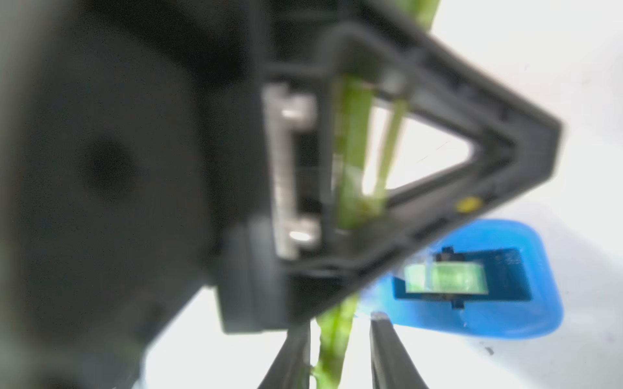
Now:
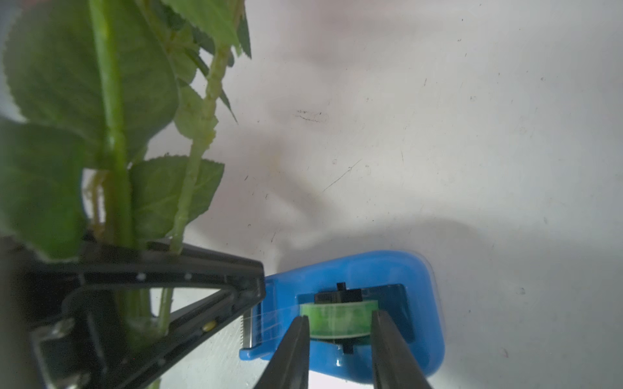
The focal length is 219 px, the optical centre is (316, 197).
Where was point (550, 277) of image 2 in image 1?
out of view
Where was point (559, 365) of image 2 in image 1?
out of view
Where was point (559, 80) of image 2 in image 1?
out of view
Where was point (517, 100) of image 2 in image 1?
out of view
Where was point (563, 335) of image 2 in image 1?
out of view
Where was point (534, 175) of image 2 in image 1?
out of view
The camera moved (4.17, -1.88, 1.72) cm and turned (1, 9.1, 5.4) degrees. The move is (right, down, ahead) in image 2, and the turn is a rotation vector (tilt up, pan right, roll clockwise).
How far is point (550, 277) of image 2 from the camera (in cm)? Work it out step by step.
Match in image 1: out of view, so can't triangulate
Estimated depth ≈ 11.4 cm
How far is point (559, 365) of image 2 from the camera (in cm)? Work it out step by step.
Match in image 1: out of view, so can't triangulate
Estimated depth ≈ 10.5 cm
